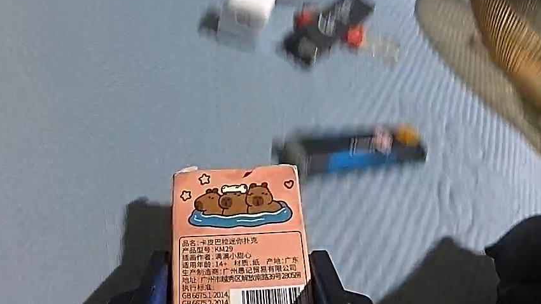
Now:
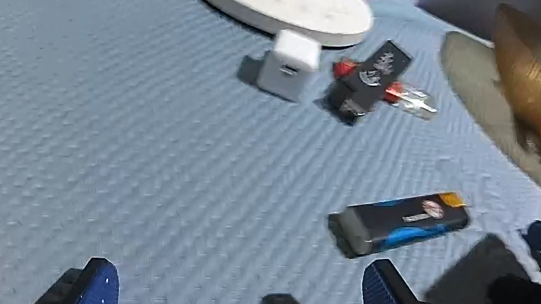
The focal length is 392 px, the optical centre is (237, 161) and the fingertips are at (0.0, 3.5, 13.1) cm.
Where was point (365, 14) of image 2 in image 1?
out of view
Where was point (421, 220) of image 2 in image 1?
[367, 145]
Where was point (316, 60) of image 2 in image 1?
[270, 9]
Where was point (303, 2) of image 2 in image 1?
out of view
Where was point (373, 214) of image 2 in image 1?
[317, 144]
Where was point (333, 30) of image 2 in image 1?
out of view
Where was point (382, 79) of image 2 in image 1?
[338, 26]
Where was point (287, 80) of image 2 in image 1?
[243, 28]
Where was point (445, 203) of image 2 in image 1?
[399, 140]
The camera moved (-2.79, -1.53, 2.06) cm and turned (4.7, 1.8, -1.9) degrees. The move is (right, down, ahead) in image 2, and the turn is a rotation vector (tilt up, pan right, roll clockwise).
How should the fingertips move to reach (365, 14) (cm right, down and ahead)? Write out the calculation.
Match in image 1: out of view, so can't triangulate
Depth by eye ≈ 30.5 cm
Right of the camera ≈ 10.9 cm
Down from the camera ≈ -12.6 cm
From the fingertips = (right, down, depth) − fingertips = (10.9, -12.6, 30.5) − (0.0, 3.5, 13.1) = (10.9, -16.1, 17.4) cm
Would closing now pinch that exact spot? no
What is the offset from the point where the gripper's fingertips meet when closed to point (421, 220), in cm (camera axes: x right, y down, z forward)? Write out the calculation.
Match in image 1: (367, 145)
Lens distortion: too large to triangulate
Depth by eye ≈ 16.9 cm
Right of the camera ≈ 8.7 cm
Down from the camera ≈ 2.8 cm
From the fingertips = (right, down, depth) − fingertips = (8.7, 2.8, 16.9) − (0.0, 3.5, 13.1) = (8.7, -0.7, 3.8) cm
Would closing now pinch that exact spot? no
